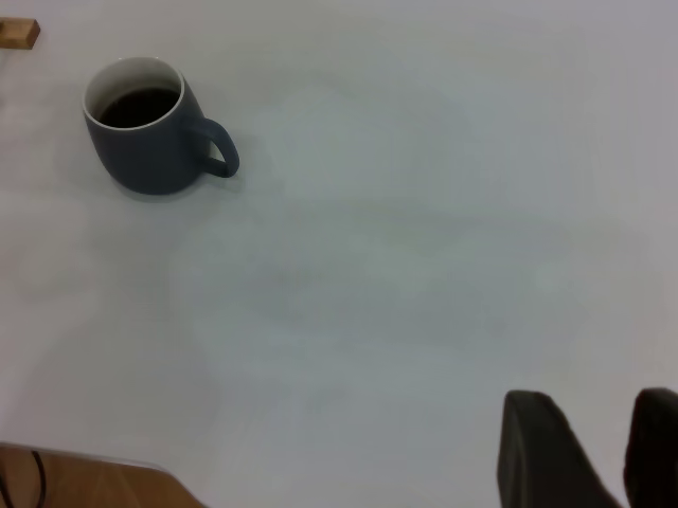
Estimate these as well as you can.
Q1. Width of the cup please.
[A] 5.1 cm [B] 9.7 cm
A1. B

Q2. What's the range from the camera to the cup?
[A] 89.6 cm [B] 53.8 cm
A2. B

